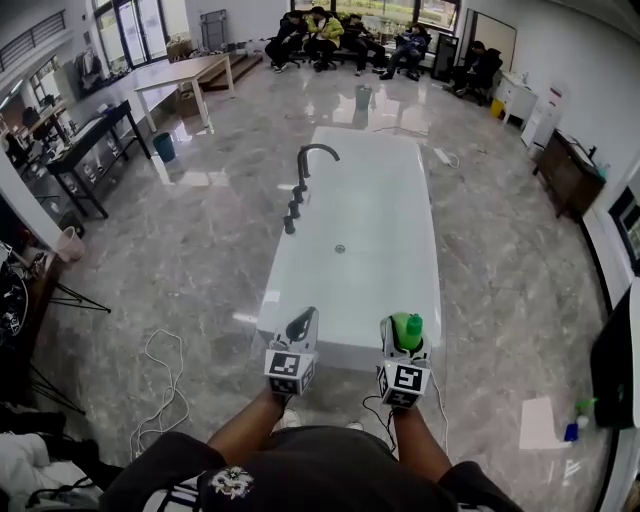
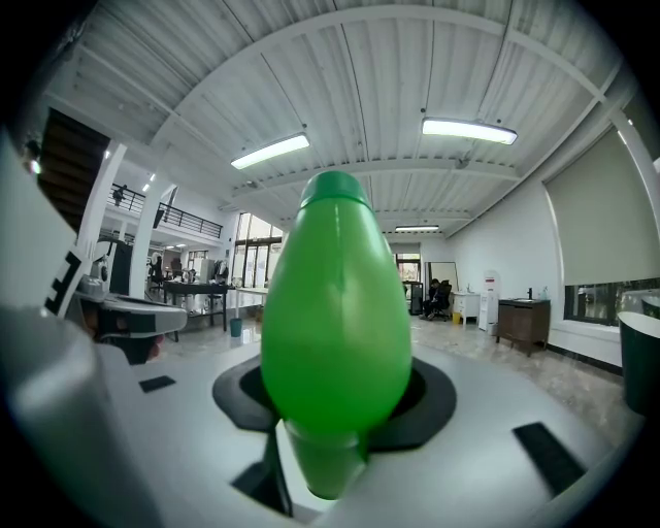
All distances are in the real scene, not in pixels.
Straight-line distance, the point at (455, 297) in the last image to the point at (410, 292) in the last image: 1.44 metres.
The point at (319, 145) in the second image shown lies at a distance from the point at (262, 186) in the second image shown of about 1.36 metres.
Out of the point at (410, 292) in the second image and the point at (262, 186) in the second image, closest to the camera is the point at (262, 186) in the second image.
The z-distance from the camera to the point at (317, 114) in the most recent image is 1.47 metres.
